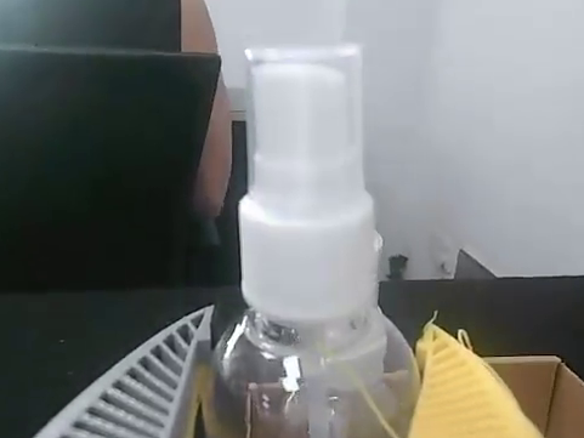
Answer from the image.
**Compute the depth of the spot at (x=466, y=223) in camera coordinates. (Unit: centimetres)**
around 138.9 cm

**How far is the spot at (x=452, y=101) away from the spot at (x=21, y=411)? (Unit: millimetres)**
around 1318 mm

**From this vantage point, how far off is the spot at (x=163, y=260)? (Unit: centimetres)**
around 65.7 cm

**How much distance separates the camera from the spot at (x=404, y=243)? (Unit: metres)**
around 1.735 m

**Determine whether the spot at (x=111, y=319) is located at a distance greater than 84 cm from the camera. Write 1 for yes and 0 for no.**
0

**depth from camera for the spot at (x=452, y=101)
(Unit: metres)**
around 1.419 m

